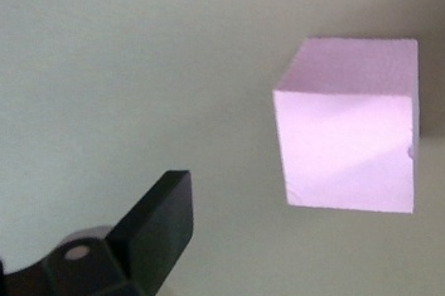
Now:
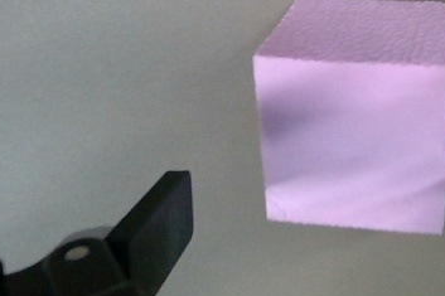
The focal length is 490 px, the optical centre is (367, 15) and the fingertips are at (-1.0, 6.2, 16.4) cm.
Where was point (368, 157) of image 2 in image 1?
[359, 160]
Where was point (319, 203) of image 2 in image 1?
[325, 193]
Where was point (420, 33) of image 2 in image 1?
[393, 68]
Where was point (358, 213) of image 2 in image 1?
[353, 199]
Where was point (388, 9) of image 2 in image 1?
[373, 47]
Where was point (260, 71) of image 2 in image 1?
[278, 101]
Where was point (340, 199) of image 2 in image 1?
[340, 190]
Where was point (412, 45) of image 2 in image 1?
[386, 79]
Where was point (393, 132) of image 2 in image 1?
[374, 142]
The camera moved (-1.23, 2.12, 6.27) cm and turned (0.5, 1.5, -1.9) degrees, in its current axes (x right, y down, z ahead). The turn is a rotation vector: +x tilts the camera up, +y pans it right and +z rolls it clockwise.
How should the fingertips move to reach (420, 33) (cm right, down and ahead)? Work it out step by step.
Match in image 1: (393, 68)
Lens distortion: small
Corrected for the turn = (393, 68) rotated by (-0.5, -1.5, 1.9) degrees = (378, 73)
Parallax in x = 378 - 420 = -42 px
Pixels from centre = 378 - 367 = 11 px
Depth = (focal length × move right - pixels from centre × move ahead) / parallax = (490 × (-1.23) - 11 × 6.27) / (-42) = (-602.7 - 68.97) / (-42) = -671.67 / (-42) = 16.0 cm
Right of the camera = (x - centre x) × depth / focal length = (420 - 367) × 16.0 / 490 = 1.7 cm
Down from the camera = (y - centre y) × depth / focal length = (33 - 15) × 16.0 / 490 = 0.6 cm
Offset = (right, down, depth) - fingertips = (1.7, 0.6, 16.0) - (-1.0, 6.2, 16.4) = (2.7, -5.6, -0.4) cm
If I closed now, would that point be between the fingertips? no
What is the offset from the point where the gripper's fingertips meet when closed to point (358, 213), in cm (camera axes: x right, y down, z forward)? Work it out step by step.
Match in image 1: (353, 199)
Lens distortion: small
Corrected for the turn = (353, 199) rotated by (-0.5, -1.5, 1.9) degrees = (334, 203)
Parallax in x = 334 - 358 = -24 px
Pixels from centre = 334 - 367 = -33 px
Depth = (focal length × move right - pixels from centre × move ahead) / parallax = (490 × (-1.23) - (-33) × 6.27) / (-24) = (-602.7 - (-206.91)) / (-24) = -395.79 / (-24) = 16.5 cm
Right of the camera = (x - centre x) × depth / focal length = (358 - 367) × 16.5 / 490 = -0.3 cm
Down from the camera = (y - centre y) × depth / focal length = (213 - 15) × 16.5 / 490 = 6.7 cm
Offset = (right, down, depth) - fingertips = (-0.3, 6.7, 16.5) - (-1.0, 6.2, 16.4) = (0.7, 0.5, 0.1) cm
If I closed now, would that point be between the fingertips? yes
